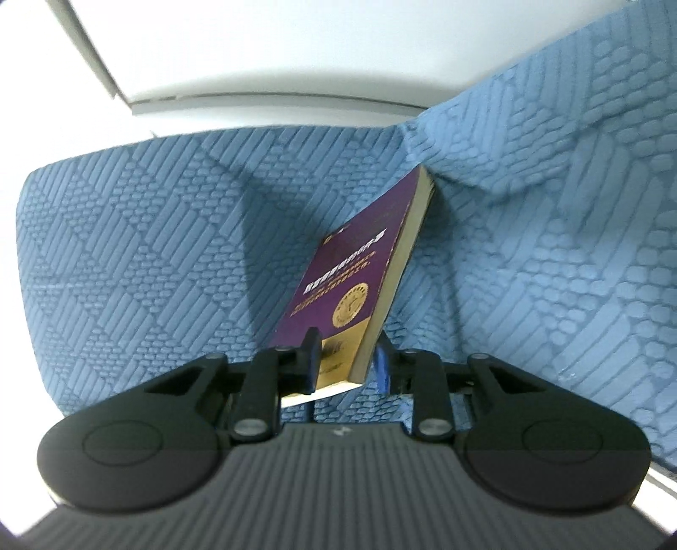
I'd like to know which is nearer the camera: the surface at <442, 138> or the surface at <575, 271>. surface at <575, 271>
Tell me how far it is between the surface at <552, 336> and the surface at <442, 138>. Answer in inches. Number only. 7.0
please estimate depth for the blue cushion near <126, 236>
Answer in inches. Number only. 10.6
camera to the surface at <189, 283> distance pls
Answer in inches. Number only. 11.4
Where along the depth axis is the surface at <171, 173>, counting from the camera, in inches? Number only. 10.3
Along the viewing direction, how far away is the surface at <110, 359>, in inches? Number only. 10.8
